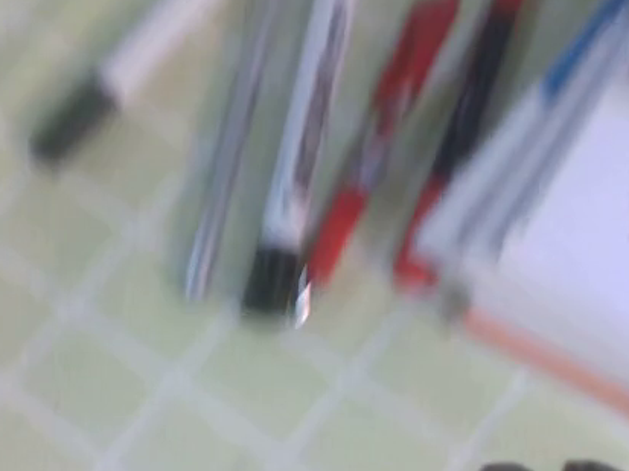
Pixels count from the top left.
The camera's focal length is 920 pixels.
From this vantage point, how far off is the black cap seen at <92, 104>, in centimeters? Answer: 33.3 cm
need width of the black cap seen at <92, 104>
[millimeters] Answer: 13 mm
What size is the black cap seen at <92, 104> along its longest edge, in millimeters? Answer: 35 mm
